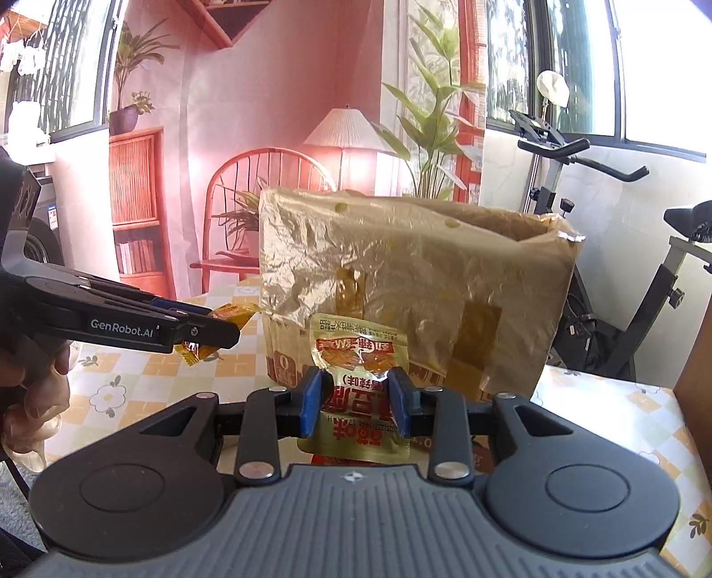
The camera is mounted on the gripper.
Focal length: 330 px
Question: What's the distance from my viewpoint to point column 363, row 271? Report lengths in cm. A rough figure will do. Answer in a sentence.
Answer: The camera is 27 centimeters from point column 363, row 271.

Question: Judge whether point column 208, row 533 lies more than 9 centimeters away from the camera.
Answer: Nope

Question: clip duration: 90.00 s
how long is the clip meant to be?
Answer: the clip duration is given as 90.00 s.

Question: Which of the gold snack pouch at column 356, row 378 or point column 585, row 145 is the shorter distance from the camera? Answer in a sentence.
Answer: The gold snack pouch at column 356, row 378 is nearer.

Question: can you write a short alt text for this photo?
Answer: grippers holding shiny packets at a table with a checked floral cover, in front of a large open box and a pink room backdrop.

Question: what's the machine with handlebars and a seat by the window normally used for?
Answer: it's an exercise bike, normally used for working out indoors.

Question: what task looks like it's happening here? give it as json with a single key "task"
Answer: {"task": "handling small shiny packets with grippers next to a big open box"}

